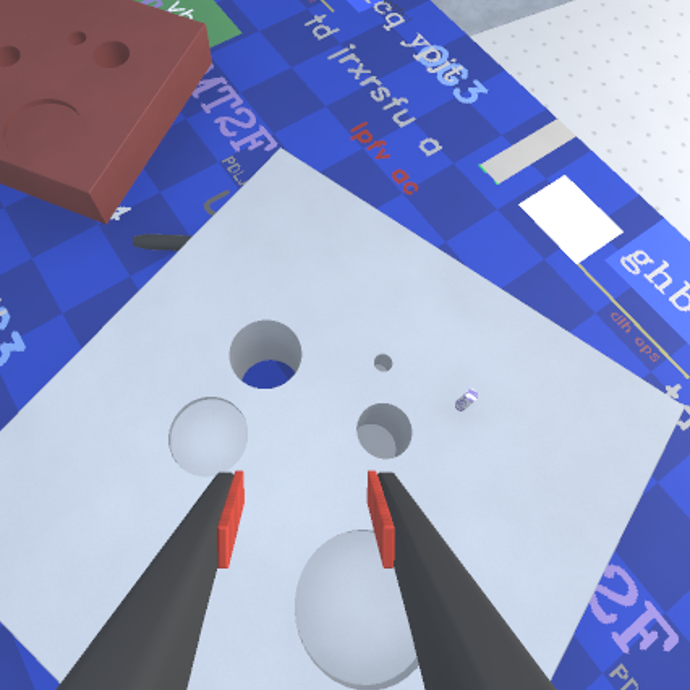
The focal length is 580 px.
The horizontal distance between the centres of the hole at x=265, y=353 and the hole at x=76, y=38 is 9 in.
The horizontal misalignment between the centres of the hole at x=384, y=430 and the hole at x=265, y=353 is 2 in.
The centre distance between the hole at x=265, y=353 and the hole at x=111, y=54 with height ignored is 8 in.
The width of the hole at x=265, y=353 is 1 in.
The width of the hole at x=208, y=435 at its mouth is 1 in.
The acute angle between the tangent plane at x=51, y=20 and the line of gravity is 90 deg.
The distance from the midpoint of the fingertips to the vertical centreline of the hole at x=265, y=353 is 2 in.
